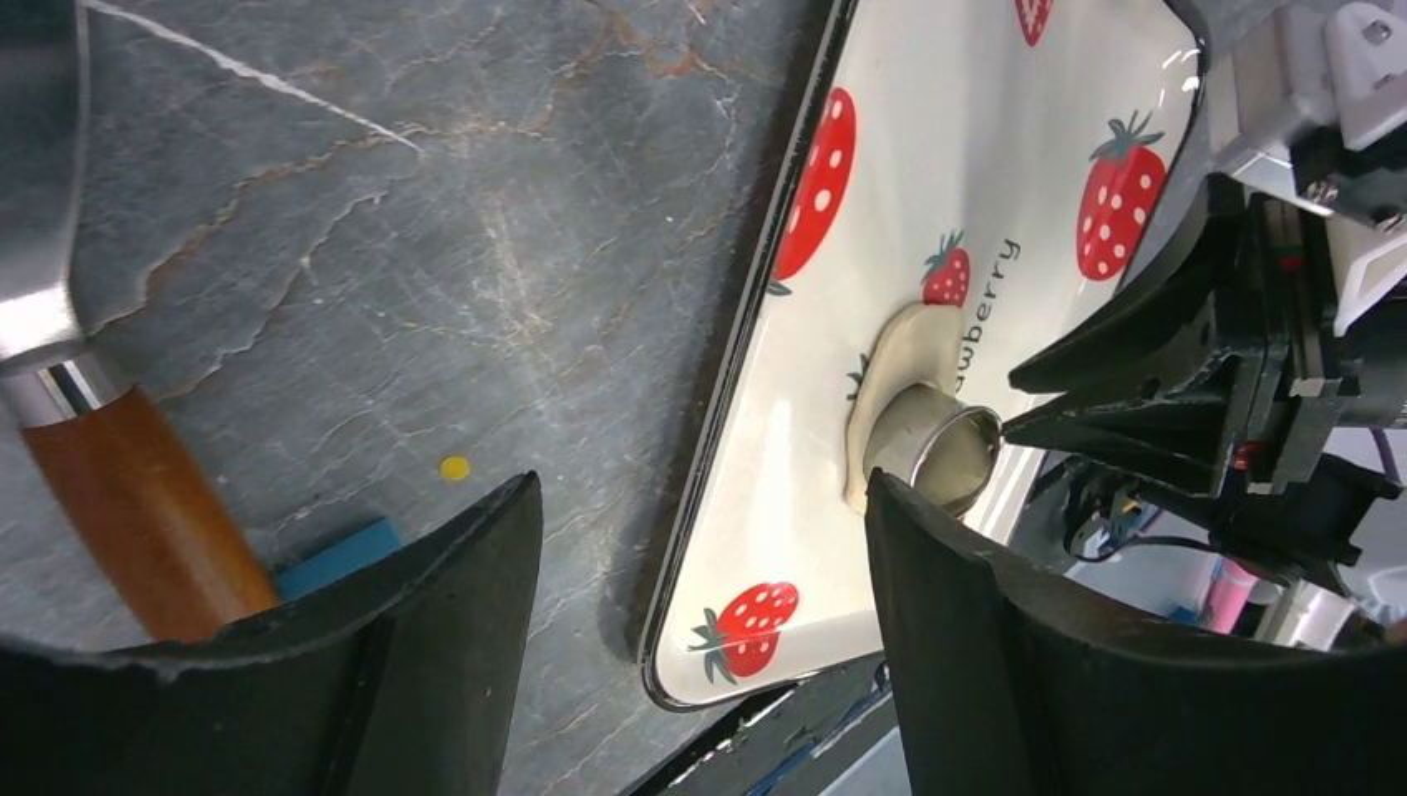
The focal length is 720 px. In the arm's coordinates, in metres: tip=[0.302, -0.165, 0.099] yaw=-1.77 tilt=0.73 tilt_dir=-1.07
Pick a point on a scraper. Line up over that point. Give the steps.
Scraper: pixel (138, 501)
Where the gripper would land: (535, 357)
Error right in the picture: about -0.099 m
Error up in the picture: about -0.004 m
Picture right, in the arm's axes = (cos(yaw), sin(yaw)) = (cos(-1.77), sin(-1.77)) = (-0.198, -0.980)
Picture up, in the arm's axes = (-sin(yaw), cos(yaw)) = (0.980, -0.198)
Move = error right * picture right + error up * picture up = -0.099 * (-0.198, -0.980) + (-0.004) * (0.980, -0.198) = (0.016, 0.098) m
New position = tip + move = (0.302, -0.165) + (0.016, 0.098) = (0.318, -0.067) m
Distance to move = sqrt(0.016^2 + 0.098^2) = 0.099 m
Lined up already (within 0.02 m)? 0.099 >= 0.02, so no
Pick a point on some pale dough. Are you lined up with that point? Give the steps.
Pale dough: pixel (921, 335)
Where the gripper would land: (535, 357)
Error right in the picture: about 0.175 m
Error up in the picture: about -0.028 m (measured parallel to the ground, though from here the point appears above the landing spot)
Picture right, in the arm's axes = (cos(yaw), sin(yaw)) = (cos(-1.77), sin(-1.77)) = (-0.198, -0.980)
Picture up, in the arm's axes = (-sin(yaw), cos(yaw)) = (0.980, -0.198)
Move = error right * picture right + error up * picture up = 0.175 * (-0.198, -0.980) + (-0.028) * (0.980, -0.198) = (-0.062, -0.166) m
New position = tip + move = (0.302, -0.165) + (-0.062, -0.166) = (0.240, -0.331) m
Distance to move = sqrt((-0.062)^2 + (-0.166)^2) = 0.177 m
Lined up (within 0.02 m)? 0.177 >= 0.02, so no
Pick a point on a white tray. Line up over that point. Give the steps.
White tray: pixel (979, 90)
Where the gripper would land: (535, 357)
Error right in the picture: about 0.192 m
Error up in the picture: about 0.073 m
Picture right, in the arm's axes = (cos(yaw), sin(yaw)) = (cos(-1.77), sin(-1.77)) = (-0.198, -0.980)
Picture up, in the arm's axes = (-sin(yaw), cos(yaw)) = (0.980, -0.198)
Move = error right * picture right + error up * picture up = 0.192 * (-0.198, -0.980) + 0.073 * (0.980, -0.198) = (0.034, -0.203) m
New position = tip + move = (0.302, -0.165) + (0.034, -0.203) = (0.336, -0.368) m
Distance to move = sqrt(0.034^2 + (-0.203)^2) = 0.206 m
Lined up already (within 0.02 m)? 0.206 >= 0.02, so no
